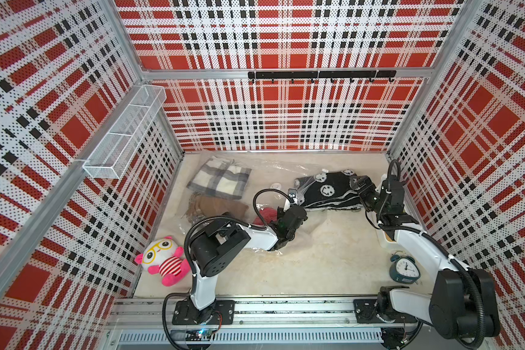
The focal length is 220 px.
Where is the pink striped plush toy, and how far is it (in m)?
(162, 257), 0.790 m
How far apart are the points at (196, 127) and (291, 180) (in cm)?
56.1
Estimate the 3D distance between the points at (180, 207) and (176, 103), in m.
0.48
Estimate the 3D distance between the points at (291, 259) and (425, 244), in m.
0.48
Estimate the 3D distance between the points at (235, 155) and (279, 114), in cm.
35.6
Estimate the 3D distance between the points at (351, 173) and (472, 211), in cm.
44.8
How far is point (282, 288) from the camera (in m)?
0.81
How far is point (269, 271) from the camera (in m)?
0.84
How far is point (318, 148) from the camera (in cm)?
128.3
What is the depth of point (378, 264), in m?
0.86
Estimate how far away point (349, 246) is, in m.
0.90
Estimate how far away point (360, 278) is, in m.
0.83
